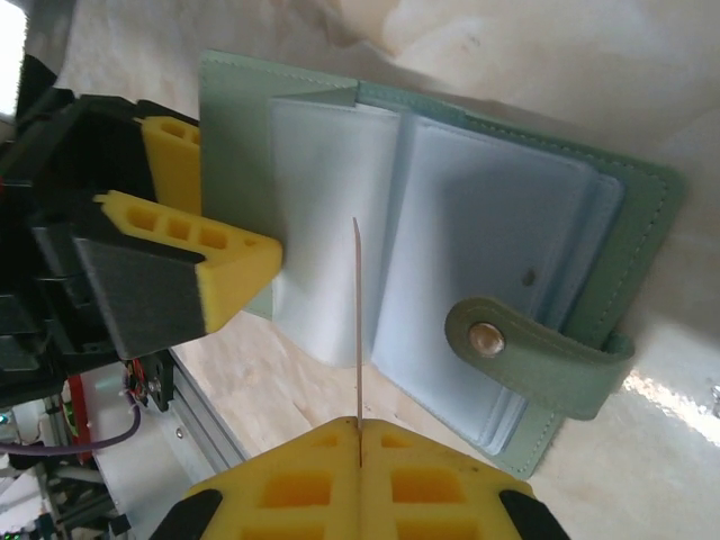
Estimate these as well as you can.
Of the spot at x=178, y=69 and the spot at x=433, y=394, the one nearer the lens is the spot at x=433, y=394.
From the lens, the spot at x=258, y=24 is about 7.8 inches away.
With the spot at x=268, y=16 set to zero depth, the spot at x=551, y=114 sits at -3.0 inches.
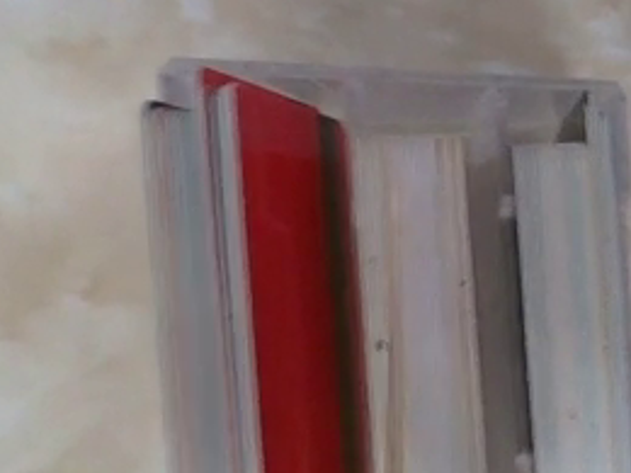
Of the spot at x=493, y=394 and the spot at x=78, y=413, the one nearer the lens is the spot at x=493, y=394.
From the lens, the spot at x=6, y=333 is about 8.1 inches away.
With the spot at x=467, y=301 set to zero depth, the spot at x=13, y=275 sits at 1.6 inches.
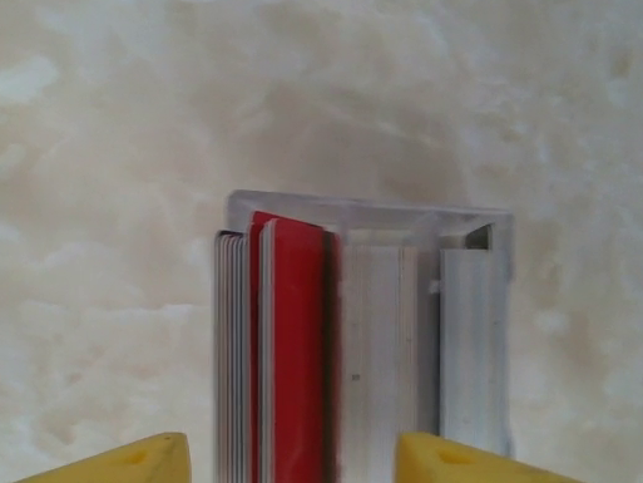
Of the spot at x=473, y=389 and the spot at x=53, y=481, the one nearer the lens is the spot at x=53, y=481.
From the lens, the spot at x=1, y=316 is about 6.3 inches away.
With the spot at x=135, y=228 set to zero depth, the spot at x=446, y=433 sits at -1.3 inches.
